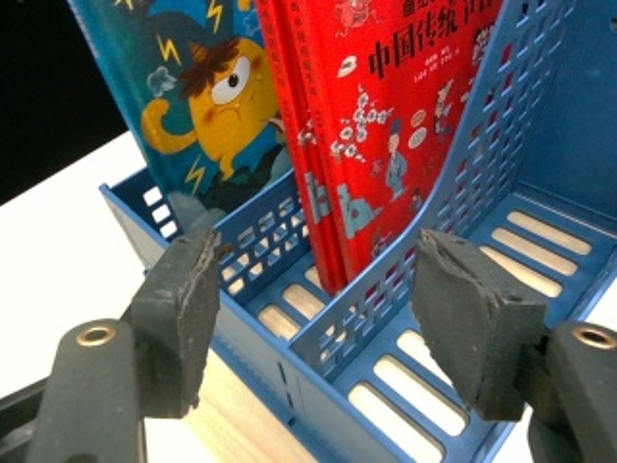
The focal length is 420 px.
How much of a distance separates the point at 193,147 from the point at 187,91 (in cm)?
3.6

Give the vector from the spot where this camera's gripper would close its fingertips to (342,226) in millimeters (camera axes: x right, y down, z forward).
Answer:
(18, -9, 123)

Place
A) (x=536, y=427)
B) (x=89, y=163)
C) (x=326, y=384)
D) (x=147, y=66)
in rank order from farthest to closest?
(x=89, y=163), (x=147, y=66), (x=326, y=384), (x=536, y=427)

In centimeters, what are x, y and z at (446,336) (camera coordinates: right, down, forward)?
(2.7, 2.1, 8.6)

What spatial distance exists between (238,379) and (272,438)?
43mm

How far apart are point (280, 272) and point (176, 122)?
0.130m

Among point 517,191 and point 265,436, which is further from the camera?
point 517,191

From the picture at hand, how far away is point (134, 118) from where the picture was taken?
0.227 metres

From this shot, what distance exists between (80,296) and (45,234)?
0.093 meters

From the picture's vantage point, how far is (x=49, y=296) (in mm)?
321

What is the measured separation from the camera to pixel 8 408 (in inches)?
2.31

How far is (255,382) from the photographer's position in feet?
0.849

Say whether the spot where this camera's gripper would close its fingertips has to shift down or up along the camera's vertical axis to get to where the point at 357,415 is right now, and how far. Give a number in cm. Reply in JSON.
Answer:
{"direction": "down", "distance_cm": 6.1}

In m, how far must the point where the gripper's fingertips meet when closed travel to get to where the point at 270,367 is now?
0.111

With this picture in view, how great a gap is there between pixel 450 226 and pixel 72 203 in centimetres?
34.4

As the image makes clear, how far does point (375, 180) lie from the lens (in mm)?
235

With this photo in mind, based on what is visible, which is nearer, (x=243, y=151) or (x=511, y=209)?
(x=243, y=151)

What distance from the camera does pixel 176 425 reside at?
249 millimetres

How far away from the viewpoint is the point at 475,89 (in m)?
0.193

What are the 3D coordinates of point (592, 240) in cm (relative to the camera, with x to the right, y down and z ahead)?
(20.6, 0.6, 31.8)

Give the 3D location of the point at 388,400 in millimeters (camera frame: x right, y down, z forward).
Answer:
(47, 100, 251)

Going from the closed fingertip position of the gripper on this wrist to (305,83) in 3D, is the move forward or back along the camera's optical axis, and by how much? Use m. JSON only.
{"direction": "forward", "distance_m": 0.075}

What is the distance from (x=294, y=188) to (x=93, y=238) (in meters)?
0.206

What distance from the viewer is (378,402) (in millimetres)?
251

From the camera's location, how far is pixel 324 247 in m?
0.266

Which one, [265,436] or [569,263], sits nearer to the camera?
[265,436]

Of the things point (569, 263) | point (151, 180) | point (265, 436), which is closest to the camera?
point (265, 436)
